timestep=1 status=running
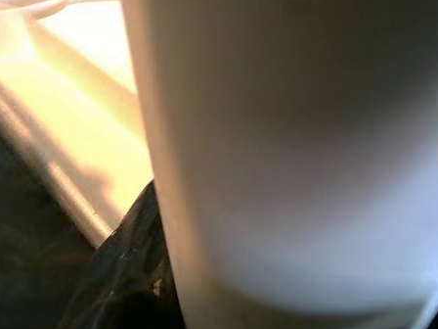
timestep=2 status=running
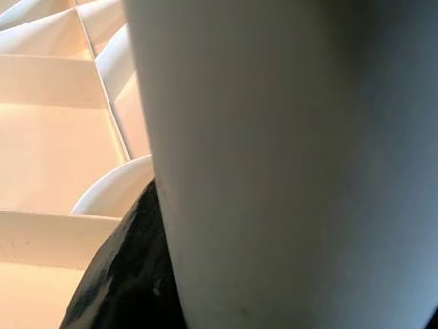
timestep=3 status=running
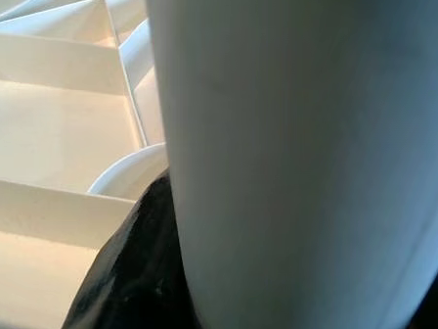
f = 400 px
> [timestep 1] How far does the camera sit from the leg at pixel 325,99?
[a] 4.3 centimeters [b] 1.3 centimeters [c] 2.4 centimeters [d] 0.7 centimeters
[a] 4.3 centimeters
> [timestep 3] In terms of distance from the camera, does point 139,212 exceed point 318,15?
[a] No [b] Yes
[b] Yes
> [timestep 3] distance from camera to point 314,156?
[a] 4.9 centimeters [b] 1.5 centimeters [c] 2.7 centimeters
[a] 4.9 centimeters
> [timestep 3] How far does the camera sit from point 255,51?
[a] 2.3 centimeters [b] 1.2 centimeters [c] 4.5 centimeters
[c] 4.5 centimeters
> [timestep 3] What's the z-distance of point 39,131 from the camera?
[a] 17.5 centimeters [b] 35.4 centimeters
[a] 17.5 centimeters
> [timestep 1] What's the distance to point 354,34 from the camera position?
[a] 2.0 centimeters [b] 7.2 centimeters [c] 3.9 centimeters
[c] 3.9 centimeters
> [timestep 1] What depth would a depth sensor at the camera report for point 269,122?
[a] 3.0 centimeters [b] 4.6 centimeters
[b] 4.6 centimeters
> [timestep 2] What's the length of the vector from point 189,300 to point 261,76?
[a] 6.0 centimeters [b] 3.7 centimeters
[b] 3.7 centimeters
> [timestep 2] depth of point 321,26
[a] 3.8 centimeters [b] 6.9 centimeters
[a] 3.8 centimeters
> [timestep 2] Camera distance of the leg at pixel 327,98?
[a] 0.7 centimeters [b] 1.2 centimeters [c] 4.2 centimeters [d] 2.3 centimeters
[c] 4.2 centimeters
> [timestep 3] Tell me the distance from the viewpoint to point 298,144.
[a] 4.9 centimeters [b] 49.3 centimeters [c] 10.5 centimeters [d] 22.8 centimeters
[a] 4.9 centimeters
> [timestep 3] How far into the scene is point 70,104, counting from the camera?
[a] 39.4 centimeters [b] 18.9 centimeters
[b] 18.9 centimeters
